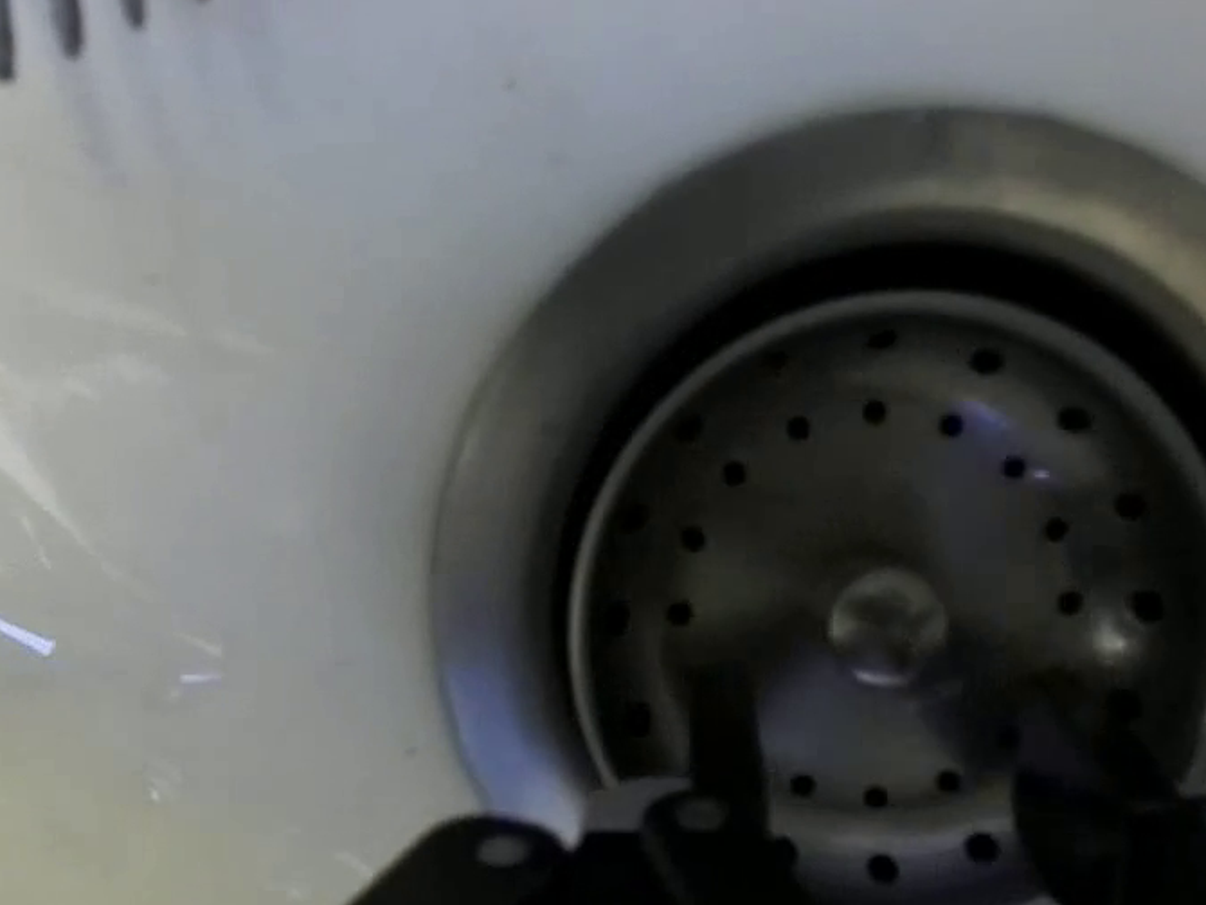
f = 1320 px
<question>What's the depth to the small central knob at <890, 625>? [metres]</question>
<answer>approx. 0.157 metres</answer>
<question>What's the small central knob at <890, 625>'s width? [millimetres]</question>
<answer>approx. 13 millimetres</answer>
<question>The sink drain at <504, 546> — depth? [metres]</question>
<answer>approx. 0.154 metres</answer>
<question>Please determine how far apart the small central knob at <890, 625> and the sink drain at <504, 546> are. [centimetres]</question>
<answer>approx. 4.6 centimetres</answer>
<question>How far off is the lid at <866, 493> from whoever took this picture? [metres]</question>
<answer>approx. 0.152 metres</answer>
